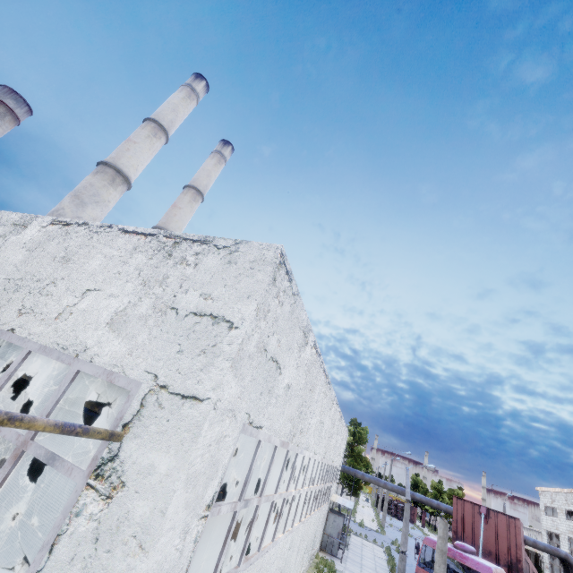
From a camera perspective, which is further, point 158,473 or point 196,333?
point 196,333

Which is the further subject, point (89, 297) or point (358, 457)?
point (358, 457)

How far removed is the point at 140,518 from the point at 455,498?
19.6 metres

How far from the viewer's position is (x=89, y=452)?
31.1 feet

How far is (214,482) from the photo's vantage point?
4.11 meters

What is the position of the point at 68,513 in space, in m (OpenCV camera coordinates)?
(-2.63, 2.74, 3.45)

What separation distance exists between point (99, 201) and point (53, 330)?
19.6 m

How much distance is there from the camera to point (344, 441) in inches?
930

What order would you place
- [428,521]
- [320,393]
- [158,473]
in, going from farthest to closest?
[428,521] → [320,393] → [158,473]

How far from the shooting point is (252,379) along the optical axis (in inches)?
187

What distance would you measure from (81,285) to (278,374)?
4294mm

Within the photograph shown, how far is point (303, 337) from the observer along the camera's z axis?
714 centimetres

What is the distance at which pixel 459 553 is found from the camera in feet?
41.4

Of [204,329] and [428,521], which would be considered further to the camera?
[428,521]

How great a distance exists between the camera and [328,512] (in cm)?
1997

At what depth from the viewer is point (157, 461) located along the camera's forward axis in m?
3.52

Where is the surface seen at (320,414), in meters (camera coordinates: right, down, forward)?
(1.36, 5.03, 11.29)

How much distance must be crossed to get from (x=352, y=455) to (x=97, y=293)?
3179 centimetres

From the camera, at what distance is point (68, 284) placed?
570 cm

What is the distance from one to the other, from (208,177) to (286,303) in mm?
30104

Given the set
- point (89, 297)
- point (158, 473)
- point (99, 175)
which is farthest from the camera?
point (99, 175)

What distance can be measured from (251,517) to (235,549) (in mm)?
11388

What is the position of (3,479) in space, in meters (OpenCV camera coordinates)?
(-3.83, 2.61, 3.87)
